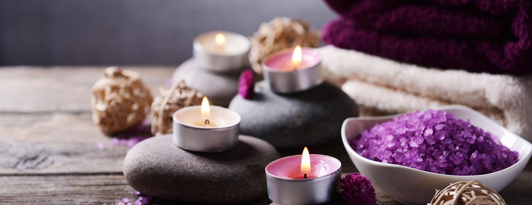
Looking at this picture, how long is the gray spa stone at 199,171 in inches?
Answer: Judging from the image, the gray spa stone at 199,171 is about 3.2 inches long.
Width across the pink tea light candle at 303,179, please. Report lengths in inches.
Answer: The true width of the pink tea light candle at 303,179 is 1.5 inches.
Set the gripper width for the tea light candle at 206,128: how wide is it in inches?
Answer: The estimated width of the tea light candle at 206,128 is 1.5 inches.
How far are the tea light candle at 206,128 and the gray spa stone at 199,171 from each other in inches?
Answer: The 3D distance between the tea light candle at 206,128 and the gray spa stone at 199,171 comes to 1.0 inches.
